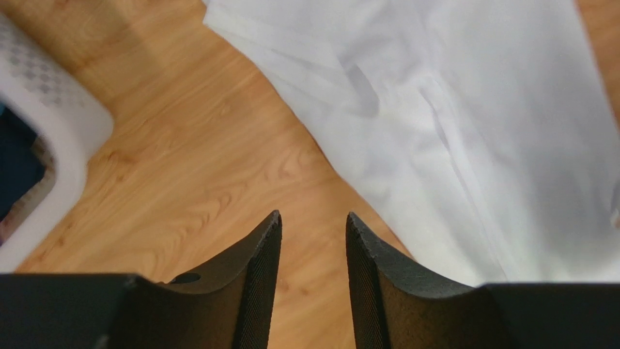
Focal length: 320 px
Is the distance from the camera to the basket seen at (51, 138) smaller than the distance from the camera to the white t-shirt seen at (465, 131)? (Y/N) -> Y
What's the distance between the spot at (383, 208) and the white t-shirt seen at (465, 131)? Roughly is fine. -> approximately 4 in
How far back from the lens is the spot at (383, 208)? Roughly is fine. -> approximately 11 in
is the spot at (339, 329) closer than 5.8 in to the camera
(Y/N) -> N
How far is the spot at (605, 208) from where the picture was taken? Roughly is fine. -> approximately 11 in
